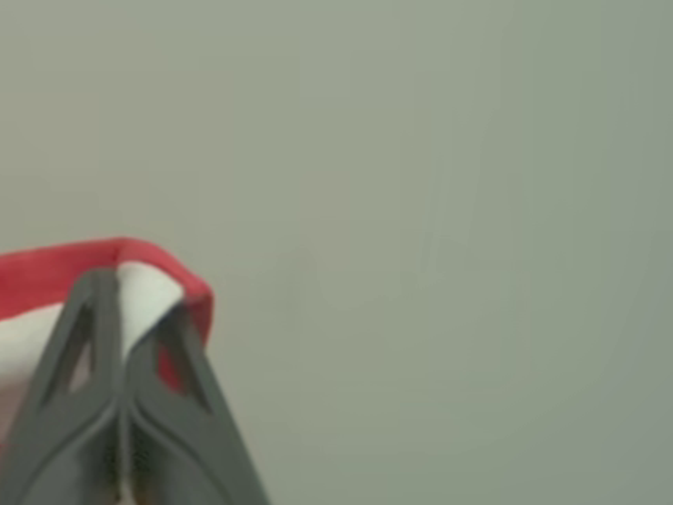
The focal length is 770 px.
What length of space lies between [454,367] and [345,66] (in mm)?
215

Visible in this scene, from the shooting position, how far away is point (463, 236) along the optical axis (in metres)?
0.541

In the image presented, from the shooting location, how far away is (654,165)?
55.8 centimetres

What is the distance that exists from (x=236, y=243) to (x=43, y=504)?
443mm

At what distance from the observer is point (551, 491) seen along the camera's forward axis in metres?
0.614

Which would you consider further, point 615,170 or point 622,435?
point 622,435

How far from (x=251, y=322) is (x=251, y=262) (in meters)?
0.041

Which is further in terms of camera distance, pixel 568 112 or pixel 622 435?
pixel 622 435

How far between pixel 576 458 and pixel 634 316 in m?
0.108

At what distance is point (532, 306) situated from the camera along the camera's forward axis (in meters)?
0.568

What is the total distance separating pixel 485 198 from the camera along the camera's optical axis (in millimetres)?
538

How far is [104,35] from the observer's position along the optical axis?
44.8cm

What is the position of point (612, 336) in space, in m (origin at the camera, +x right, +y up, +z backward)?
(0.174, -0.055, -0.588)

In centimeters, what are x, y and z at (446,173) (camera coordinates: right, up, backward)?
(6.5, 5.0, -52.6)

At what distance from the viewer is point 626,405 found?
1.990 feet

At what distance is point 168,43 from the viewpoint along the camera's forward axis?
45.9cm

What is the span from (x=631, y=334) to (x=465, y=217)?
0.470ft

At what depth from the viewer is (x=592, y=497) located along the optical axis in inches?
24.52

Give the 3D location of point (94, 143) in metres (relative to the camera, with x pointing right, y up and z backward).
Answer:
(-0.146, 0.068, -0.464)

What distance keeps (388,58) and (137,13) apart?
0.154 m
